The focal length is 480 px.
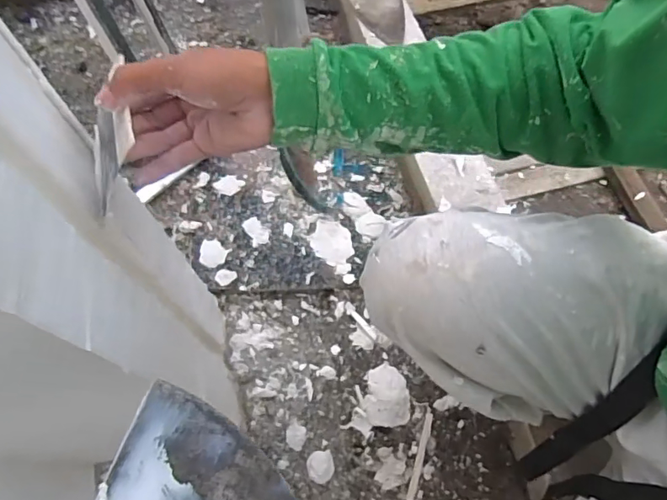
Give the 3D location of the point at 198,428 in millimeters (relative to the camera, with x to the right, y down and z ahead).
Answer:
(-57, 75, 201)

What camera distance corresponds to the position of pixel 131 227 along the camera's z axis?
46.2 centimetres

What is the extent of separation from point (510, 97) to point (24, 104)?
33.0 centimetres

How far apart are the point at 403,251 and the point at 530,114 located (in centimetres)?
14.6

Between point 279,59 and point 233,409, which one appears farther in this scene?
point 233,409

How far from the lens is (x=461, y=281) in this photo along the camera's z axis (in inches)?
11.69

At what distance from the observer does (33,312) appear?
0.854ft

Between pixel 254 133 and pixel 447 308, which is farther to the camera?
pixel 254 133

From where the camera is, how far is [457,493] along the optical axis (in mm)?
726

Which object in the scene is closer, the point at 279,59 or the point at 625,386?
the point at 279,59

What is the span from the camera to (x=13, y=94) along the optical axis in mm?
319

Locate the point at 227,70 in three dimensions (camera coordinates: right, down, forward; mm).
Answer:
(-68, -115, 323)

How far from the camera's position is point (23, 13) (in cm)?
112.9

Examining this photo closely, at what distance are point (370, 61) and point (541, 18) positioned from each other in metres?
0.13

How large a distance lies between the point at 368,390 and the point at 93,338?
54.5 cm

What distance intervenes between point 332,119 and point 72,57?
1009mm

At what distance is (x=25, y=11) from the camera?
3.715 feet

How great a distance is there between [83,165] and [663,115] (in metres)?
0.41

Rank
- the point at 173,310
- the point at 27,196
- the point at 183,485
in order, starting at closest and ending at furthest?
the point at 183,485, the point at 27,196, the point at 173,310

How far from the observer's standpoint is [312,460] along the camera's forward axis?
746 mm

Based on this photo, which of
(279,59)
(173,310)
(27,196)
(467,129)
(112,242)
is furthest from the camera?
(173,310)

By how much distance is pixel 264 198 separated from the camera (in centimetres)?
88.4

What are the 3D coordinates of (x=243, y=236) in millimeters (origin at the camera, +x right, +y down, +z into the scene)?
(-155, -23, 853)
